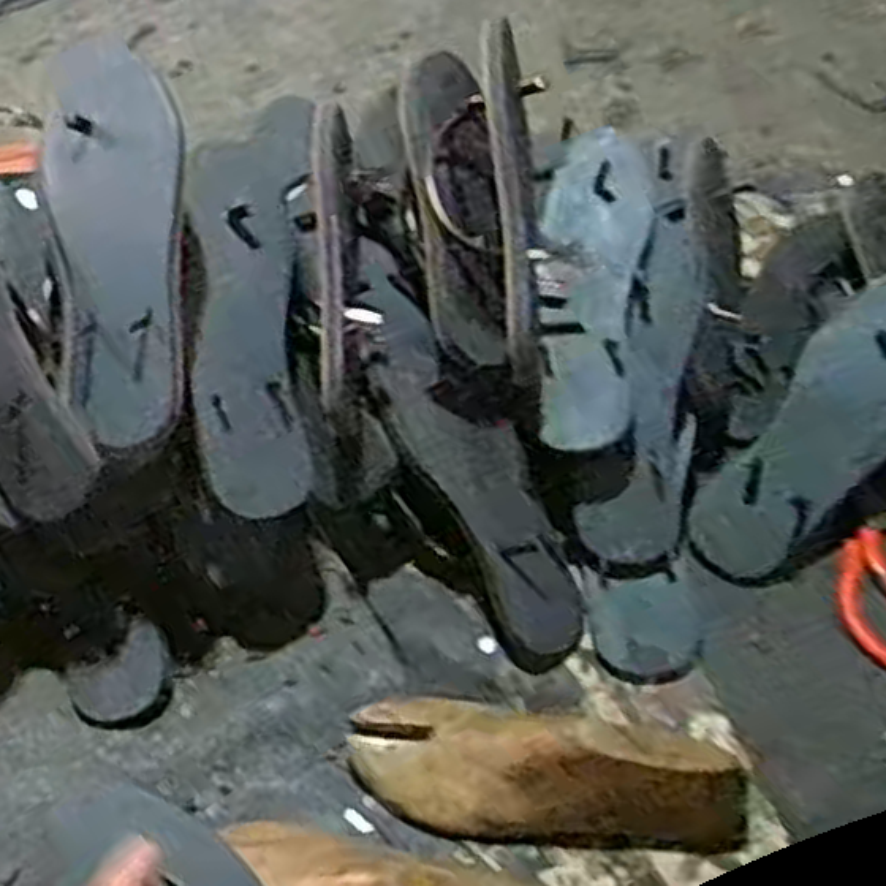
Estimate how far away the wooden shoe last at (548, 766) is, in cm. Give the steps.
Opposite edges: (347, 756), (748, 810)
Actual size ≈ 25.0 cm
Apparent size = √((748 - 347)² + (810 - 756)²) = 405 px
Focal length ≈ 1200 px
Depth = focal length × actual size / apparent size = 1200 × 25.0 / 405 = 74.1 cm
